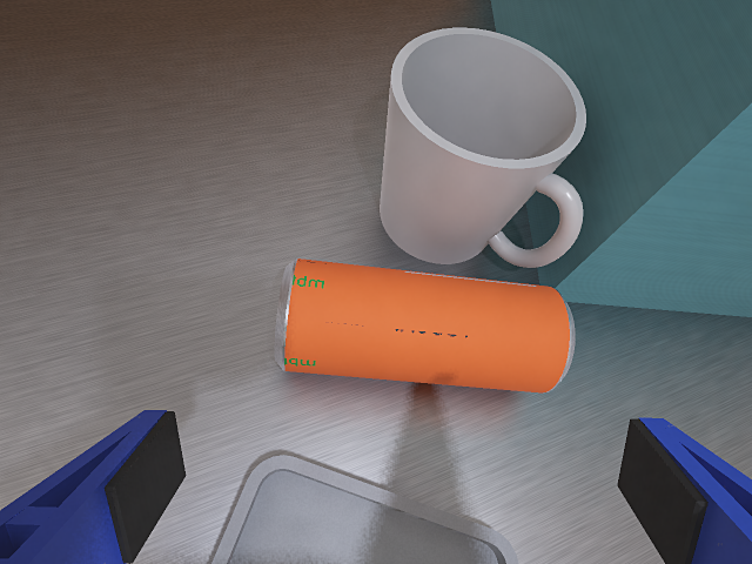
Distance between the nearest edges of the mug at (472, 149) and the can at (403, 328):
1.2 cm
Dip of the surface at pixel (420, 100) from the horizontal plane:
84°
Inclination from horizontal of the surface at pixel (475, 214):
84°
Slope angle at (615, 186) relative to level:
90°
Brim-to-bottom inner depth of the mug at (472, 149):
8.9 cm
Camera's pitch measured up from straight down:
29°
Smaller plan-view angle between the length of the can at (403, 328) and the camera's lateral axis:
3°
